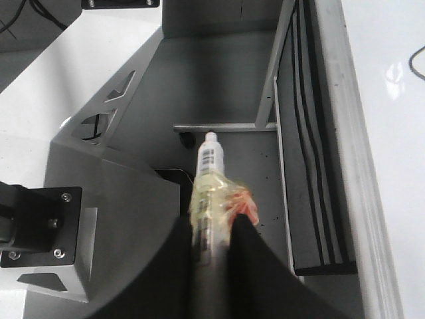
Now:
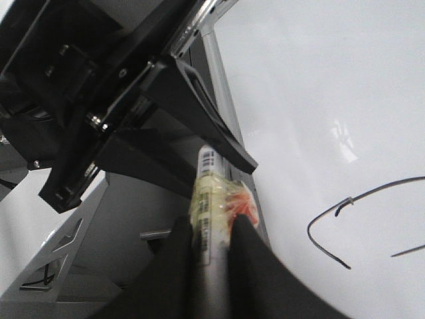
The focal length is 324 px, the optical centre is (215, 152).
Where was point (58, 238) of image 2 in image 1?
[109, 89]
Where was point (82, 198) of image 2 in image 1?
[136, 47]
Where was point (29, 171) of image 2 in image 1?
[83, 10]
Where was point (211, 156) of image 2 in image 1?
moved
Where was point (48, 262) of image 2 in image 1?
[99, 114]
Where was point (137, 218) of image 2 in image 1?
[170, 111]
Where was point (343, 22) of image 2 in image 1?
out of view
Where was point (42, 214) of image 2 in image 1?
[95, 60]
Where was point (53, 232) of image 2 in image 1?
[106, 80]
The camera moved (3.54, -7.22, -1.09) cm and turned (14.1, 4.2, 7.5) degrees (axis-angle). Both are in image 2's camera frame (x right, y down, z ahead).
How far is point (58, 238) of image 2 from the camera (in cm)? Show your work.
Same point in image 1: (109, 89)
Lens distortion: small
Corrected for the turn = (109, 89) rotated by (-14.1, -4.2, -7.5) degrees = (81, 185)
Shift in y = 185 - 238 = -53 px
Pixels from centre = 185 - 152 = 33 px
Depth = (focal length × move down - pixels from centre × move ahead) / shift = (324 × (-7.22) - 33 × (-1.09)) / (-53) = (-2339.28 - (-35.97)) / (-53) = -2303.31 / (-53) = 43.5 cm
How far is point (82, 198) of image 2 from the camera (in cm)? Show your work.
Same point in image 1: (136, 47)
Lens distortion: small
Corrected for the turn = (136, 47) rotated by (-14.1, -4.2, -7.5) degrees = (107, 141)
Shift in y = 141 - 198 = -57 px
Pixels from centre = 141 - 152 = -11 px
Depth = (focal length × move down - pixels from centre × move ahead) / shift = (324 × (-7.22) - (-11) × (-1.09)) / (-57) = (-2339.28 - 11.99) / (-57) = -2351.27 / (-57) = 41.3 cm
